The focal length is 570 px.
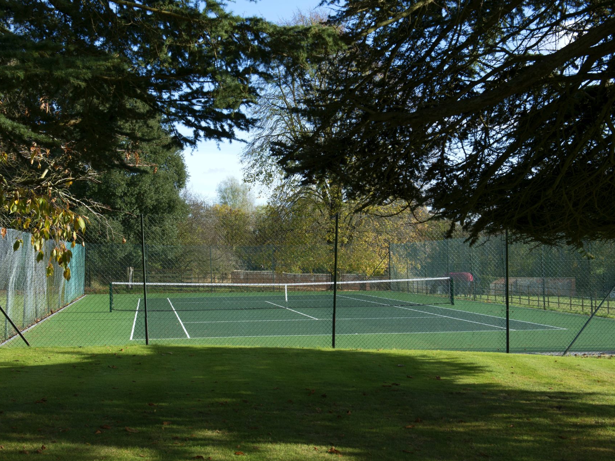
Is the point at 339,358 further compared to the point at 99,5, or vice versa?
the point at 339,358

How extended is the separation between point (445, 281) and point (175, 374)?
70.7 feet

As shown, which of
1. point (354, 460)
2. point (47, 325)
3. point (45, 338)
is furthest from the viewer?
point (47, 325)

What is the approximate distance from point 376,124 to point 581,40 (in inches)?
80.2

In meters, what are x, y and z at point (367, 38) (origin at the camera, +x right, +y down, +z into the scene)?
(0.67, -2.17, 6.50)

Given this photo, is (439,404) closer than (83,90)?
No

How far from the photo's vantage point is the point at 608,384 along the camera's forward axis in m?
8.11

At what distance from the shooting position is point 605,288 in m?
18.7

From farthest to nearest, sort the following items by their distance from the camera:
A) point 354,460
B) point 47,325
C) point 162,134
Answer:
point 47,325 → point 162,134 → point 354,460

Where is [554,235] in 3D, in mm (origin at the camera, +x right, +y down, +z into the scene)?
(2892, 55, 6807)

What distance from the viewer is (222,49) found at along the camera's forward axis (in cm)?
540

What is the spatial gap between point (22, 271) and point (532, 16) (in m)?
13.2

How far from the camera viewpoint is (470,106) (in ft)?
15.9

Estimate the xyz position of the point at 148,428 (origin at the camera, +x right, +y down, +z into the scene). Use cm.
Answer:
(-144, 180, 514)

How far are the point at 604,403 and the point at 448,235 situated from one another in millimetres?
2683

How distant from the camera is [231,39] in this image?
212 inches

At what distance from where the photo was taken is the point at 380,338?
50.2ft

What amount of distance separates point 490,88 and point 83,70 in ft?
13.6

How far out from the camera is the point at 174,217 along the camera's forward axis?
3496 cm

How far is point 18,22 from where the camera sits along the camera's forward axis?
439 cm

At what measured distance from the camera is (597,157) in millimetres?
5679

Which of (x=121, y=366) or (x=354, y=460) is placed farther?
(x=121, y=366)

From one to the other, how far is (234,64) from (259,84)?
1.75 ft
